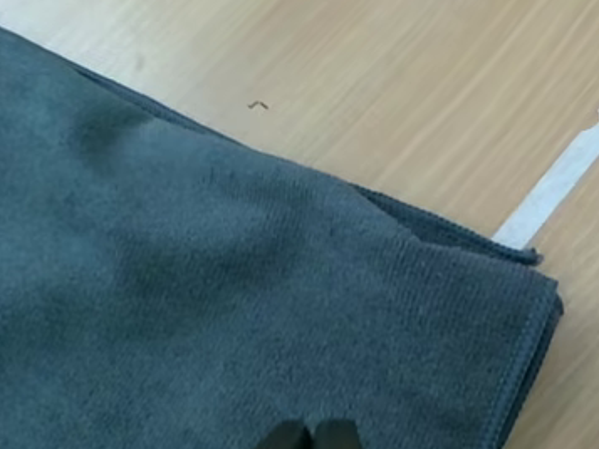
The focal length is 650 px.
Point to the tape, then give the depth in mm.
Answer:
[567, 170], 247 mm

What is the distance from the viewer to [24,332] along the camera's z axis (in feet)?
0.900

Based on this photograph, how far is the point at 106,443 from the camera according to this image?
250 mm

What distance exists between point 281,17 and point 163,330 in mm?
158

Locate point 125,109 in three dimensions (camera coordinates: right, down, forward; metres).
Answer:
(-0.078, -0.052, 0.313)

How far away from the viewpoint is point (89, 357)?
264 mm

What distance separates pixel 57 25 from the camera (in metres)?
0.358

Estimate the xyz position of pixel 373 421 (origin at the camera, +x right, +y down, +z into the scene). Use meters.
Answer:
(0.026, 0.069, 0.223)

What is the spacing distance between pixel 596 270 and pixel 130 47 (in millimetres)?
243

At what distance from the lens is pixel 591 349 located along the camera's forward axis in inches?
8.52

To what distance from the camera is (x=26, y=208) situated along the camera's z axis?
11.96 inches

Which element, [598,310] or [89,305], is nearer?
[598,310]

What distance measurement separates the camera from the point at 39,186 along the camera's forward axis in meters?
0.306

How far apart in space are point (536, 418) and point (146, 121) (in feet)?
0.684

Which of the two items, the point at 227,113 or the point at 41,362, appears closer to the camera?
the point at 41,362

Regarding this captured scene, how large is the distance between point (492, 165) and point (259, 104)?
0.109 m

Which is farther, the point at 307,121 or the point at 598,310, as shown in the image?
the point at 307,121

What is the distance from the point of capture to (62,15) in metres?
0.360
